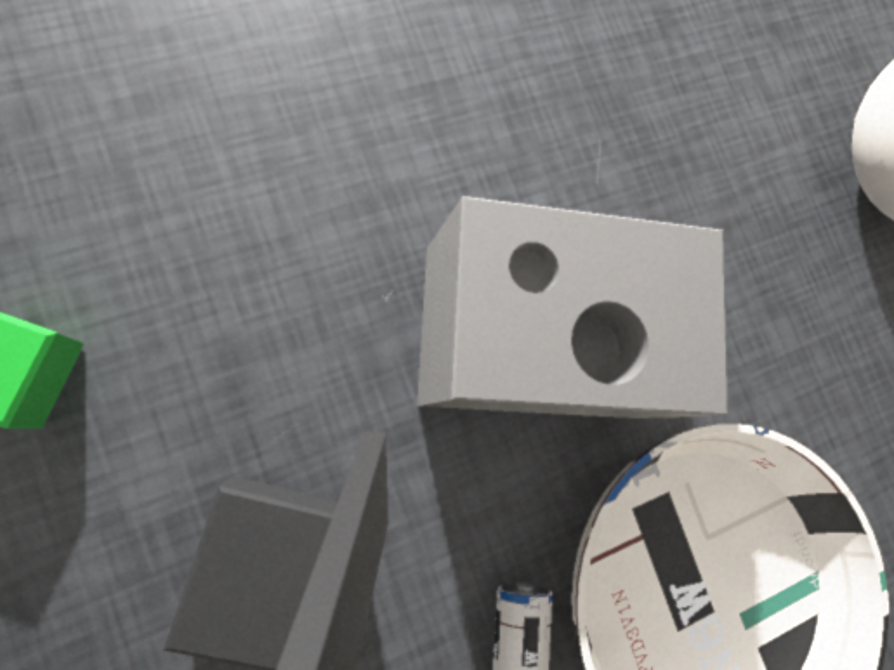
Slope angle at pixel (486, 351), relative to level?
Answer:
0 degrees
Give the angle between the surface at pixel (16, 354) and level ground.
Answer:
0 degrees
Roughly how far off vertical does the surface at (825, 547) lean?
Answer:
30 degrees
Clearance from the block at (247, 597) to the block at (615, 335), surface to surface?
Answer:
3.0 centimeters
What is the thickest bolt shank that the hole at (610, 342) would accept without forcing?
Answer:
1.9 centimeters
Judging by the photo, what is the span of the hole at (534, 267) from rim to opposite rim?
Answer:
1.2 centimeters
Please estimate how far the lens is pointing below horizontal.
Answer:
76 degrees
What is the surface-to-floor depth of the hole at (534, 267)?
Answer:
0.6 centimeters
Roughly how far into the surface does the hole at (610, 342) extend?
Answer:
1.5 centimeters
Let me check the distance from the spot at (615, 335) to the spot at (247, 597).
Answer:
10.3 centimeters
